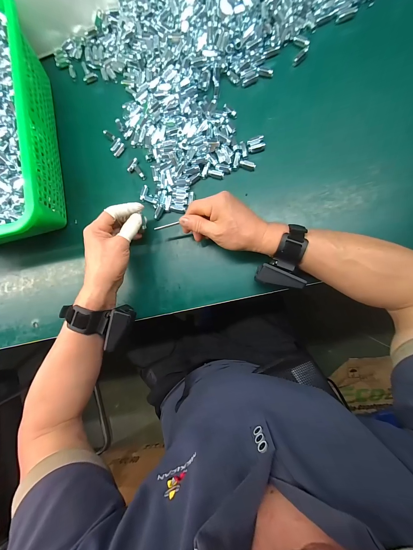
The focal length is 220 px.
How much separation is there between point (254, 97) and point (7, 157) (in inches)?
16.68

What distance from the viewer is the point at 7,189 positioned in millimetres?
359

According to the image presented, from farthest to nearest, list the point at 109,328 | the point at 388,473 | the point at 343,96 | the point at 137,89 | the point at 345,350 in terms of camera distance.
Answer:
the point at 345,350 > the point at 137,89 > the point at 343,96 > the point at 109,328 > the point at 388,473

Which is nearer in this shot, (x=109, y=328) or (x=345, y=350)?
(x=109, y=328)

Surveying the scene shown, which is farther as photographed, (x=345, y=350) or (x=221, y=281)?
(x=345, y=350)

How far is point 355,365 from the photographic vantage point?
1.036 m

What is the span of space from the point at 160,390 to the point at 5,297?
38.9 cm

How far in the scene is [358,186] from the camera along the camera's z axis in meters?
0.352

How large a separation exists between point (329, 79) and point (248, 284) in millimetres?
369

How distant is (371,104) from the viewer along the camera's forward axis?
1.170ft

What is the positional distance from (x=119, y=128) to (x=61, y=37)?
0.222 metres

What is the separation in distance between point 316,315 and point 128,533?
1.228 meters

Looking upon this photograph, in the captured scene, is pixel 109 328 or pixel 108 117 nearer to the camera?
pixel 109 328

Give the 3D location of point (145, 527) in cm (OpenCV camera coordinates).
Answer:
(-5.4, 22.4, 19.9)

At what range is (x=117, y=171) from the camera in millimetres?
422

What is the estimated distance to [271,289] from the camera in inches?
14.26

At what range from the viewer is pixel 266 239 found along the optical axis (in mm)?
314

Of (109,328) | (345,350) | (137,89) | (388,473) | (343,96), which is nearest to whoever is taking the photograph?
(388,473)

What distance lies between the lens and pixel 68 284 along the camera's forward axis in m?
0.427

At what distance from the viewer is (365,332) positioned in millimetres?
1030

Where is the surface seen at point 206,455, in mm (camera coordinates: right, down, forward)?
(0, 202, 251)

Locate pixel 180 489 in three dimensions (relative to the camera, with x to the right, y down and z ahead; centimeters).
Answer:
(-2.6, 21.7, 22.7)

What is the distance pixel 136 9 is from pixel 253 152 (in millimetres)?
329
